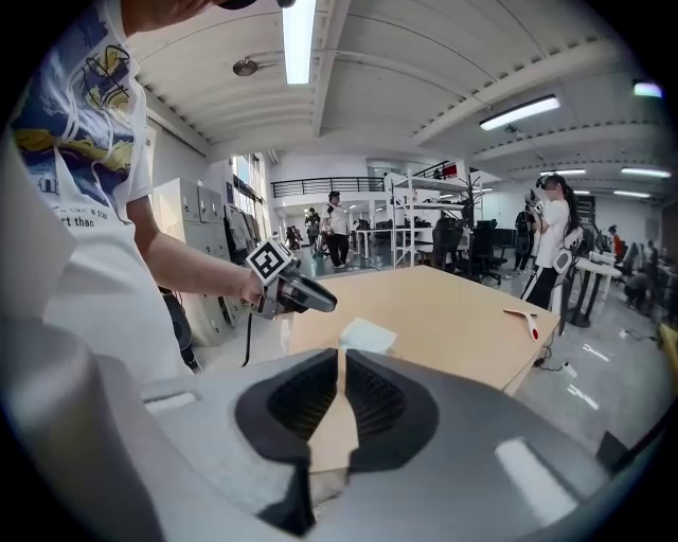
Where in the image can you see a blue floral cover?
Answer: Not in frame
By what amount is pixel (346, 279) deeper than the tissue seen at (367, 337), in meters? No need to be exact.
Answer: 0.7
